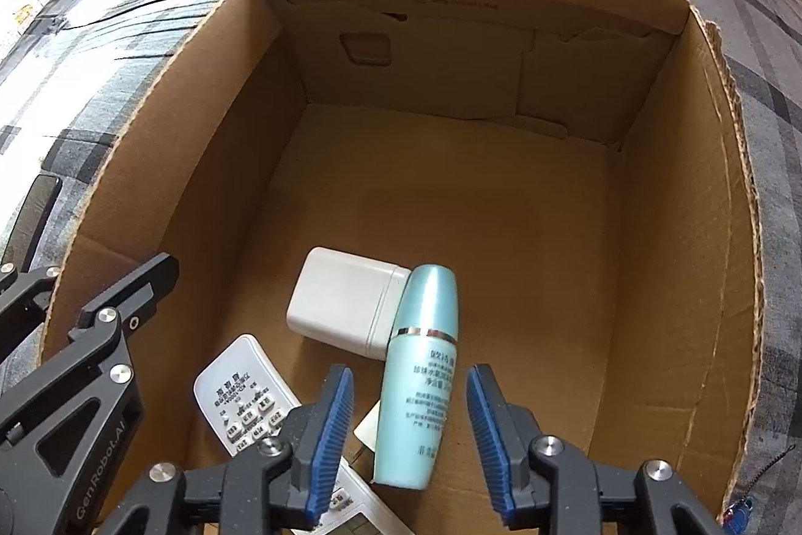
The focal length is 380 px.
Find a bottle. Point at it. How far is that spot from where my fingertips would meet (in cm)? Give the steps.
Where the fingertips would meet: pixel (414, 381), depth ≈ 12.9 cm
Bottle: pixel (419, 362), depth ≈ 13.2 cm
Forward = object depth - fingertip depth = 13.2 - 12.9 = 0.3 cm
Right of the fingertips ≈ 0.2 cm
Down from the fingertips ≈ -0.6 cm
Total distance = sqrt(forward^2 + right^2 + down^2) = sqrt(0.3^2 + 0.2^2 + (-0.6)^2) = 0.7 cm
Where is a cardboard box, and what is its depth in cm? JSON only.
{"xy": [522, 122], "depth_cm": 20.3}
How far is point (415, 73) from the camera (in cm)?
19.1
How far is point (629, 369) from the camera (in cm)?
13.9
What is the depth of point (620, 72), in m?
0.145
